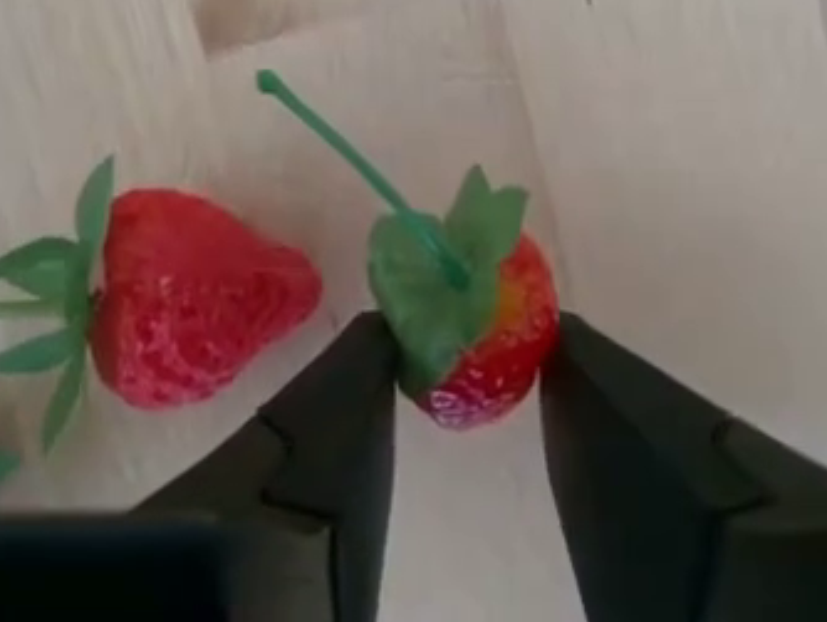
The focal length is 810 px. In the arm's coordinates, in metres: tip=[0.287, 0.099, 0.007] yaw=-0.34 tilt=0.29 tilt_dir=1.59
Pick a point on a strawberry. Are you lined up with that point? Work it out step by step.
Strawberry: at (464, 323)
Going straight down, the gripper lands at: (474, 351)
Offset right in the picture ≈ -0.002 m
Offset up in the picture ≈ 0.008 m
Picture right, in the arm's axes = (cos(yaw), sin(yaw)) = (cos(-0.34), sin(-0.34)) = (0.943, -0.333)
Picture up, in the arm's axes = (-sin(yaw), cos(yaw)) = (0.333, 0.943)
Move = offset right · picture right + offset up · picture up = -0.002 · (0.943, -0.333) + 0.008 · (0.333, 0.943) = (0.001, 0.008) m
Goal = tip + move = (0.287, 0.099) + (0.001, 0.008) = (0.288, 0.107) m
Distance to move = √(0.001² + 0.008²) = 0.008 m
Lined up (within 0.02 m)? 0.008 < 0.02, so yes
